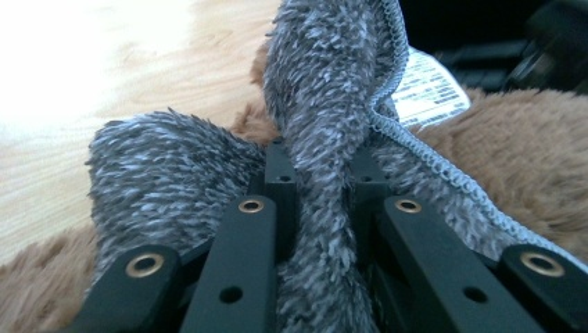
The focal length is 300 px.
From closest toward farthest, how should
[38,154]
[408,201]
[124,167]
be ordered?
[408,201] → [124,167] → [38,154]

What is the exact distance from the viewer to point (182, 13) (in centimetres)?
34.6

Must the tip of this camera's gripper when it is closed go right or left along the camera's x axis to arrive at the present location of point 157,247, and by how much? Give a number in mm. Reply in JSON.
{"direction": "left", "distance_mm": 35}

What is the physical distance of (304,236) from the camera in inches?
3.33

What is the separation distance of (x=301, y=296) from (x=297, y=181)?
0.033m

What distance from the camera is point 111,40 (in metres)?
0.280

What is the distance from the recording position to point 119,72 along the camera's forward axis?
25.6 cm

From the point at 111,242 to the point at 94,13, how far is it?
0.309m

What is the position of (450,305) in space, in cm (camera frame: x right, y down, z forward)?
(2.6, 2.3, 4.9)

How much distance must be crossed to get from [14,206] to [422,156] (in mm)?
212

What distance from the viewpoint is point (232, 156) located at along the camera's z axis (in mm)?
120

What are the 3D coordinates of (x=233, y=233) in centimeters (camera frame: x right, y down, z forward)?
(-1.3, 1.5, 6.7)

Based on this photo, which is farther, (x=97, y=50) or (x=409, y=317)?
(x=97, y=50)

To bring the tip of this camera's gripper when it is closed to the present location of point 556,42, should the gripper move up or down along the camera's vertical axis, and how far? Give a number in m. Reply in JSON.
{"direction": "up", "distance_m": 0.055}

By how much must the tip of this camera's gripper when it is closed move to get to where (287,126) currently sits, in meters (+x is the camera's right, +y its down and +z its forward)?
(-0.007, -0.010, 0.002)

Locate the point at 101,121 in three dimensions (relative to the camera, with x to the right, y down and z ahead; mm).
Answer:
(-141, -33, 219)

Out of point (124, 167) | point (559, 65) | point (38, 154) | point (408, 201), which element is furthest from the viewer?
point (38, 154)

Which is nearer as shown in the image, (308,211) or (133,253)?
(133,253)

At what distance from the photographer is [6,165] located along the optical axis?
0.180 meters

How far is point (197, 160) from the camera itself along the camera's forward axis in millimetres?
109

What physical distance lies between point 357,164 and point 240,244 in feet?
0.153

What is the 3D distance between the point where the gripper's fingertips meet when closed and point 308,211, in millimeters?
27

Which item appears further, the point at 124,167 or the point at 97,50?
the point at 97,50

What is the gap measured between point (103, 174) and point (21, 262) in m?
0.101

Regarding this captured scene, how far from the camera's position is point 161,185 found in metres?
0.098

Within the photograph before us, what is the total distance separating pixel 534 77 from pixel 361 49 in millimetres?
127

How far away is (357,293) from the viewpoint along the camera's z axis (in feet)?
0.254
